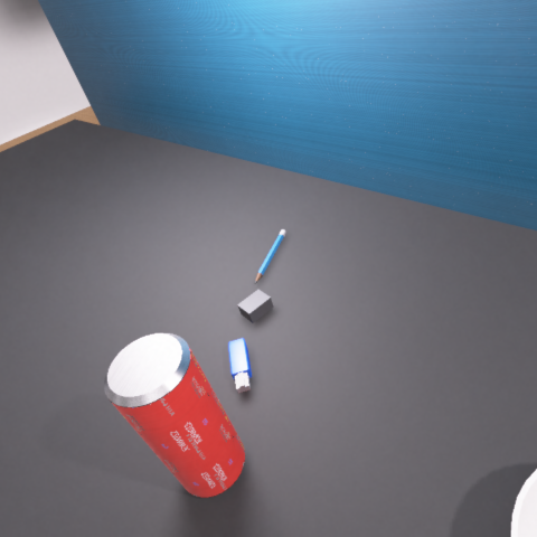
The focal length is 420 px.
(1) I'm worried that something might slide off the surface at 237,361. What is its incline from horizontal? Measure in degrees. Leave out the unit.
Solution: 0
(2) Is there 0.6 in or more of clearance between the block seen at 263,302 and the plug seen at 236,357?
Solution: Yes
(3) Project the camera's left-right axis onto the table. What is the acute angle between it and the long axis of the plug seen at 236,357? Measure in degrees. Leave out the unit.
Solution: 81
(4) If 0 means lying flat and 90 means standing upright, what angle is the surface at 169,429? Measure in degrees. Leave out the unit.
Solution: 90
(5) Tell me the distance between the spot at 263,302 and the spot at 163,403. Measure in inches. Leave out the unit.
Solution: 8.5
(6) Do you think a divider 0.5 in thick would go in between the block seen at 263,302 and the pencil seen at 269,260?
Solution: Yes
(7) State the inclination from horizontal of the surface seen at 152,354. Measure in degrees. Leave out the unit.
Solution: 0
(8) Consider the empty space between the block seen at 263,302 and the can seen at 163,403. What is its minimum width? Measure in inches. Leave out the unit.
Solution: 4.8
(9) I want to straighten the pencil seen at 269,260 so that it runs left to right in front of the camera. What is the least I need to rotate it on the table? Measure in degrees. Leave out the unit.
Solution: 69
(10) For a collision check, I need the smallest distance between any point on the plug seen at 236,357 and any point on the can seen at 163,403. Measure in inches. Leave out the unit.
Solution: 1.4
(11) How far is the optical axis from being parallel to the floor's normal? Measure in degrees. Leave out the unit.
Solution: 52
